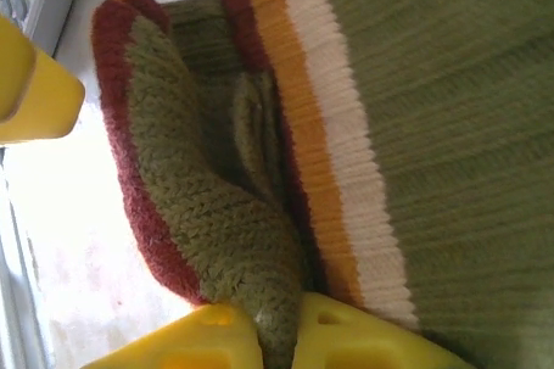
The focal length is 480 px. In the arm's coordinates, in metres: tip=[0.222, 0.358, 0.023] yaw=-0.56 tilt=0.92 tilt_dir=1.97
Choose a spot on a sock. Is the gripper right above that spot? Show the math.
Sock: at (482, 85)
Where the gripper would land: (280, 316)
Error right in the image ≈ 0.039 m
Error up in the image ≈ 0.042 m
Image right, in the arm's axes = (cos(yaw), sin(yaw)) = (cos(-0.56), sin(-0.56)) = (0.847, -0.531)
Image up, in the arm's axes = (-sin(yaw), cos(yaw)) = (0.531, 0.847)
Move = error right * image right + error up * image up = 0.039 * (0.847, -0.531) + 0.042 * (0.531, 0.847) = (0.055, 0.015) m
Target = tip + move = (0.222, 0.358) + (0.055, 0.015) = (0.277, 0.373) m
Distance to move = sqrt(0.055^2 + 0.015^2) = 0.057 m
Lined up (within 0.02 m)? 0.057 >= 0.02, so no
